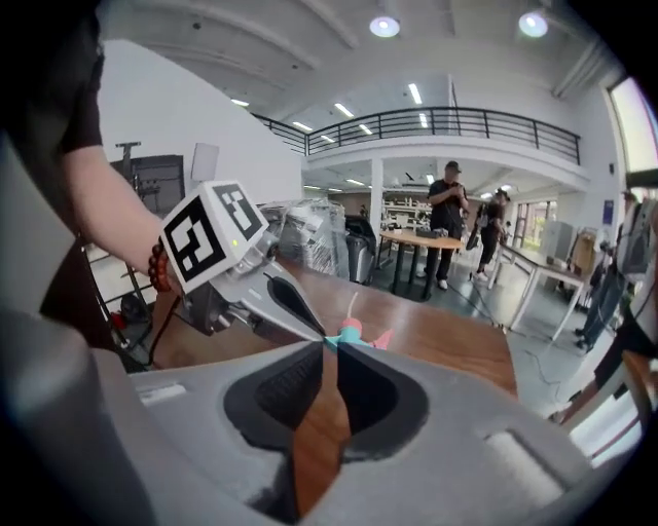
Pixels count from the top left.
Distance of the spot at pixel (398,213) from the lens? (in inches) 144.4 inches
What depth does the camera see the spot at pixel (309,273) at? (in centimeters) 61.8 centimeters
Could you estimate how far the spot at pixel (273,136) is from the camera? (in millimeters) 2067 millimeters
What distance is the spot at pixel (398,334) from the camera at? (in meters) 0.319 meters
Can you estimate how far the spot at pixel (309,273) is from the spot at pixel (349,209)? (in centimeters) 552.3 centimeters
